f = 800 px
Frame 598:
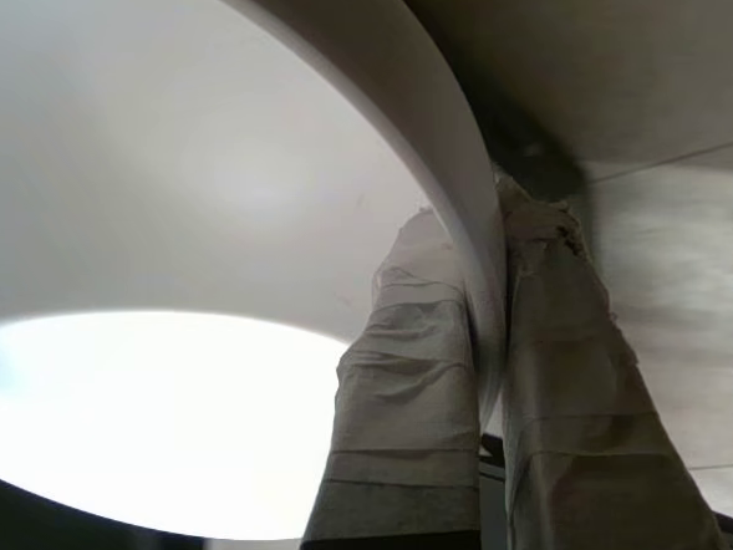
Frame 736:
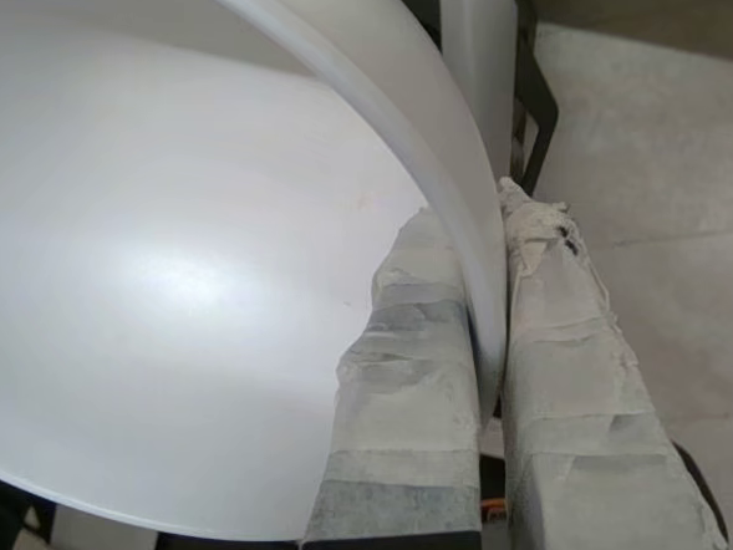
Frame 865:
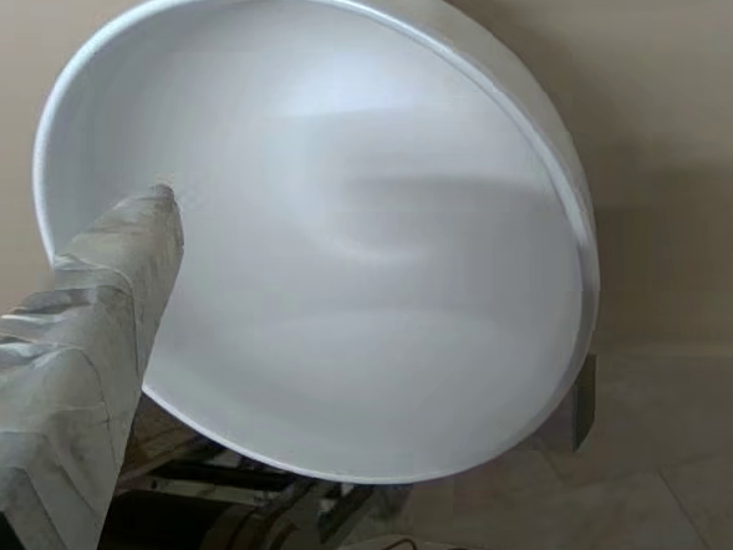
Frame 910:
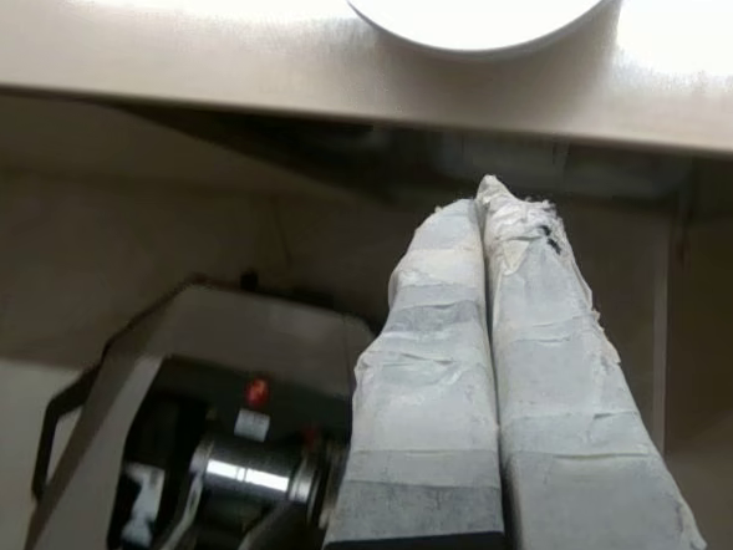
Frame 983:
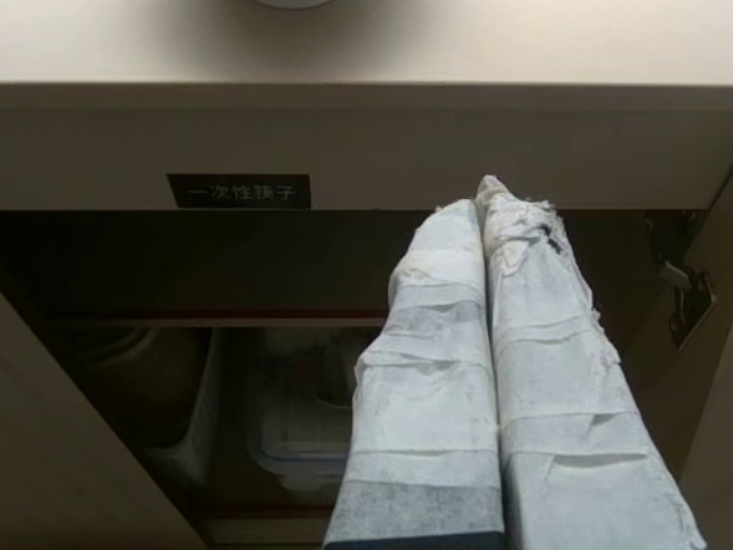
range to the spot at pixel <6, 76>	32.8 cm
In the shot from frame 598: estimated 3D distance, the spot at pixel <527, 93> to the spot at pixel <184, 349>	55.1 cm
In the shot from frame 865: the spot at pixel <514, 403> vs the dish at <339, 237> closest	The spot at pixel <514, 403>
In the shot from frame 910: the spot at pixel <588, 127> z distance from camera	30.9 cm
